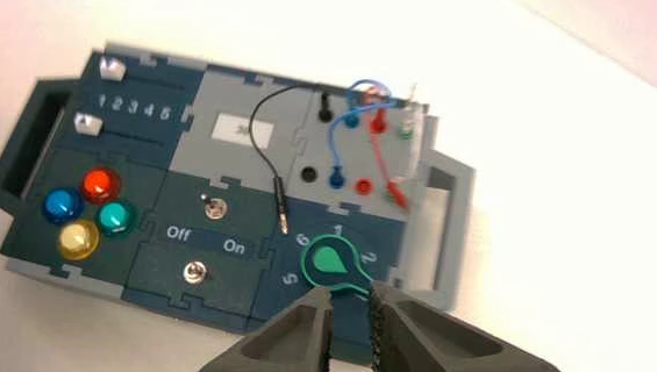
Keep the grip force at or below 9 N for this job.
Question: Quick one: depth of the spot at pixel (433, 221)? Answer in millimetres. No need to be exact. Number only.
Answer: 415

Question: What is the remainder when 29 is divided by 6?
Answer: The remainder is 5, since 6 times 4 is 24.

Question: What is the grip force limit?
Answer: 9 N

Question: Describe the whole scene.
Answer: A board of interlocking dark blue and grey panels with handles at its ends lies on a pale surface. It holds sliders, coloured domes, toggle switches, a dial and sockets with wires. Dark gripper fingers reach in from the bottom edge.

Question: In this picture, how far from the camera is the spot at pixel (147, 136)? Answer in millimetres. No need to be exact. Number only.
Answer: 413

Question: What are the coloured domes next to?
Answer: The coloured domes are next to the panel with the metal toggle switches.

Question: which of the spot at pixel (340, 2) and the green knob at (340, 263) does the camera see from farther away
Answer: spot at pixel (340, 2)

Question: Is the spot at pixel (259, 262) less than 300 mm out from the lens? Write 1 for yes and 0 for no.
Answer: 0

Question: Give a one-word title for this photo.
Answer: Taskboard

